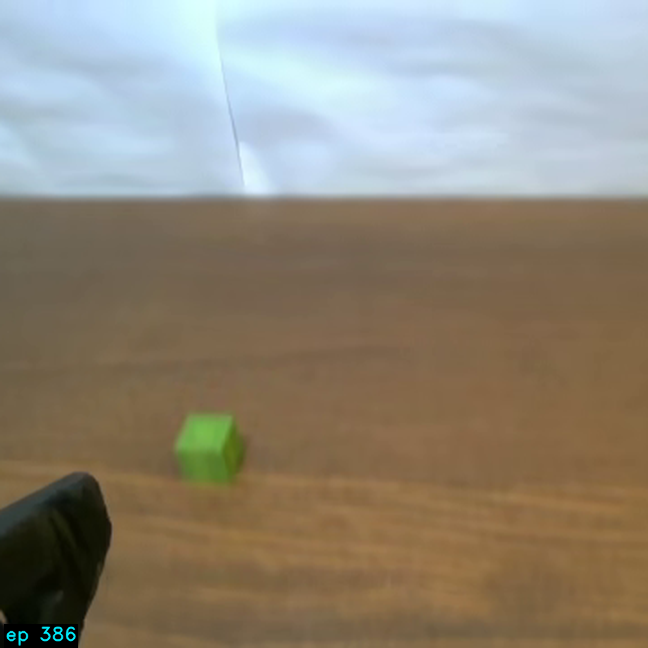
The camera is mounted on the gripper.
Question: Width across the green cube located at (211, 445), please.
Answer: roughly 0.038 m

